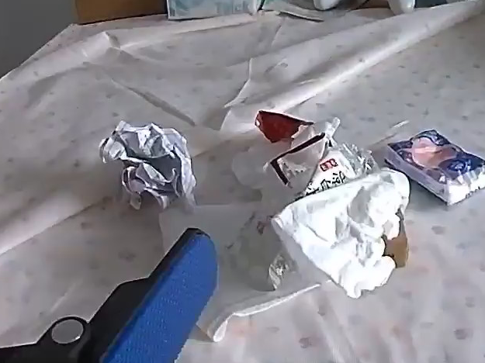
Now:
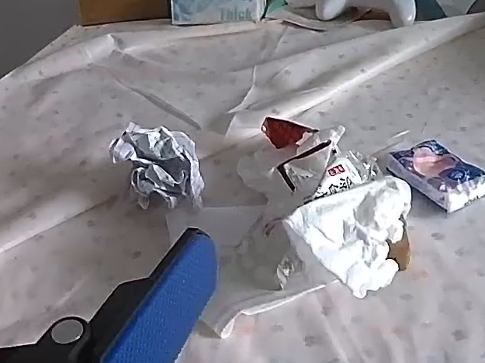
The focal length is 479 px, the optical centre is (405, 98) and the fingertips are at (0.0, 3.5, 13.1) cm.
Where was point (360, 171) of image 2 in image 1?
[354, 164]
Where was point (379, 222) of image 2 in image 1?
[374, 218]
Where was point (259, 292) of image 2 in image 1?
[253, 292]
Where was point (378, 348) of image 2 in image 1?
[376, 350]
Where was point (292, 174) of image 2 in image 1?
[286, 170]
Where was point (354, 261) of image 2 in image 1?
[347, 259]
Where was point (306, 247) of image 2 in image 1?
[296, 247]
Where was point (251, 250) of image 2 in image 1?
[244, 249]
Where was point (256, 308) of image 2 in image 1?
[250, 309]
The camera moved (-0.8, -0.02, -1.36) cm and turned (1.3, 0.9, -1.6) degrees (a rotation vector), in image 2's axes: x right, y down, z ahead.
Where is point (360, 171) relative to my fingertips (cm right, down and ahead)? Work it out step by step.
Same point in image 1: (354, 164)
Lens distortion: small
Without the rotation = (354, 164) rotated by (-1.3, -0.9, 1.6) degrees = (344, 174)
Disparity in x = 344 - 360 = -16 px
Pixels from centre = 344 - 405 = -61 px
Depth = (focal length * move right - pixels from centre * move ahead) / disparity = (479 * (-0.8) - (-61) * (-1.36)) / (-16) = (-383.2 - 82.96) / (-16) = -466.16 / (-16) = 29.1 cm
Right of the camera = (x - centre x) * depth / focal length = (360 - 405) * 29.1 / 479 = -2.7 cm
Down from the camera = (y - centre y) * depth / focal length = (171 - 98) * 29.1 / 479 = 4.4 cm
From the fingertips = (right, down, depth) - fingertips = (-2.7, 4.4, 29.1) - (0.0, 3.5, 13.1) = (-2.7, 0.9, 16.0) cm
Would closing now pinch that exact spot? no
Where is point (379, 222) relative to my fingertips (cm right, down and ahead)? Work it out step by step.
Same point in image 1: (374, 218)
Lens distortion: small
Without the rotation = (374, 218) rotated by (-1.3, -0.9, 1.6) degrees = (363, 229)
Disparity in x = 363 - 379 = -16 px
Pixels from centre = 363 - 405 = -42 px
Depth = (focal length * move right - pixels from centre * move ahead) / disparity = (479 * (-0.8) - (-42) * (-1.36)) / (-16) = (-383.2 - 57.12) / (-16) = -440.32 / (-16) = 27.5 cm
Right of the camera ≈ -1.5 cm
Down from the camera ≈ 7.3 cm
From the fingertips = (right, down, depth) - fingertips = (-1.5, 7.3, 27.5) - (0.0, 3.5, 13.1) = (-1.5, 3.8, 14.4) cm
Would closing now pinch that exact spot? no
